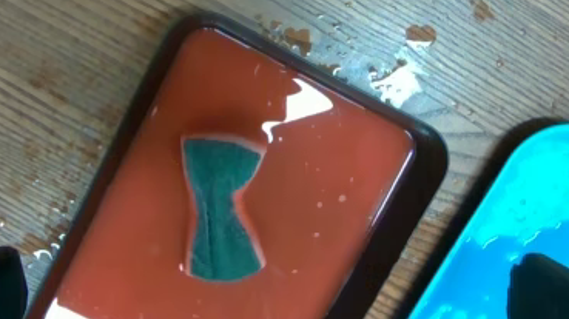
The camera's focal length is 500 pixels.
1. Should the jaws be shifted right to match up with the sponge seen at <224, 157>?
nope
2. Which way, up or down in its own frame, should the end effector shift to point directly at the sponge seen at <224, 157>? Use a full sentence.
In the end effector's frame, the vertical direction toward the sponge seen at <224, 157> is down.
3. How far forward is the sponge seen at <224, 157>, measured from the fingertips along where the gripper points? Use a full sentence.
Along where the gripper points, the separation between its tips and the sponge seen at <224, 157> is 18.6 centimetres.
